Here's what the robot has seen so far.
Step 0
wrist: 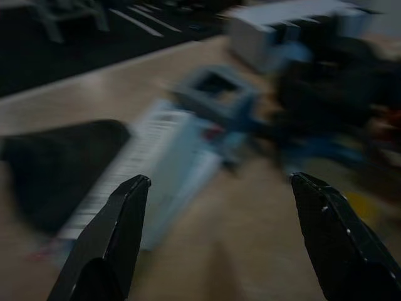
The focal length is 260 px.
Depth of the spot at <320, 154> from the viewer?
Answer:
I'd estimate 220 mm.
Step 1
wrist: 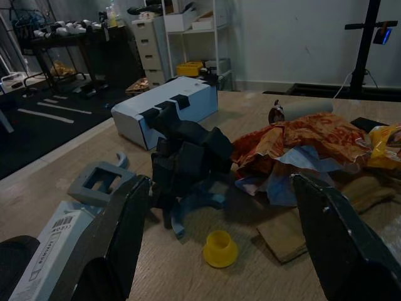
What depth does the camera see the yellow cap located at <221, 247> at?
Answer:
I'd estimate 232 mm.
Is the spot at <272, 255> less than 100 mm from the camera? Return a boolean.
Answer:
false
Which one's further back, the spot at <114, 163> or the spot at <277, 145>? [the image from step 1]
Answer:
The spot at <114, 163> is deeper.
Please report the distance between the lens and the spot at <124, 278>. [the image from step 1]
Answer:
The depth is 74 mm.
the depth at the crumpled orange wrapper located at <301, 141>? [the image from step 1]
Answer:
251 mm from the camera.
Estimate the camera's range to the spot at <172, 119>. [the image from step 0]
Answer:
About 216 mm.
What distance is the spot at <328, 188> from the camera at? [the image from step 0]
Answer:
86 mm, roughly.
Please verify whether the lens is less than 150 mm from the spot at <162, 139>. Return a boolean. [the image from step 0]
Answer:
false
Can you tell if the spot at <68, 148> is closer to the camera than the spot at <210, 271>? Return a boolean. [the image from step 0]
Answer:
false
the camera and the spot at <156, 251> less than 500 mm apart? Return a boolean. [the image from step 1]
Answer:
true
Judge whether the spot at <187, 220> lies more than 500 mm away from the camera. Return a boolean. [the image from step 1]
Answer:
false
